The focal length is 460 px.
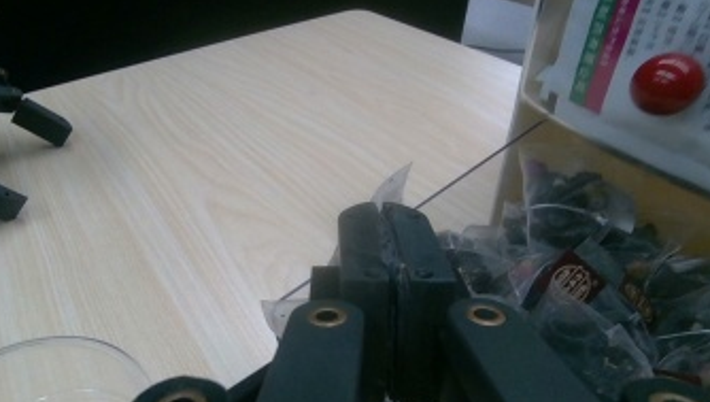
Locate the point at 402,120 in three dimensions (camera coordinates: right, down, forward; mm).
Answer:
(40, -68, 394)

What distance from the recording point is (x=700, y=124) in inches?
5.42

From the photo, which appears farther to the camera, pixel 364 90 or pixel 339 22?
pixel 339 22

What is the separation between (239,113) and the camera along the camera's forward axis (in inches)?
15.88

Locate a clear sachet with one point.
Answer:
[394,183]

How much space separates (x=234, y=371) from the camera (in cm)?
21.3

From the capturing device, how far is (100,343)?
8.77 inches

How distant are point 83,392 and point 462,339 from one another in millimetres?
206

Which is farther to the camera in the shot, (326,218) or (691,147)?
(326,218)

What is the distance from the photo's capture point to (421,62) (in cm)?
48.5

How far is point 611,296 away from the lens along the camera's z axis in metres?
0.176

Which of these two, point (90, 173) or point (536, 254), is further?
point (90, 173)

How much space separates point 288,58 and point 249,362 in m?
0.363

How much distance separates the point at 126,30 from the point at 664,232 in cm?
83.7

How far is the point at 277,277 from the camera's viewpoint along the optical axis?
0.258m

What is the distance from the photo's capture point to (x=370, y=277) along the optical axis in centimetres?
8.2

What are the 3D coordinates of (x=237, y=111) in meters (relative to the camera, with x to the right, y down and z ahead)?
(-0.105, -0.079, 0.406)

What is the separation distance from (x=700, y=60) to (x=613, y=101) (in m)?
0.027
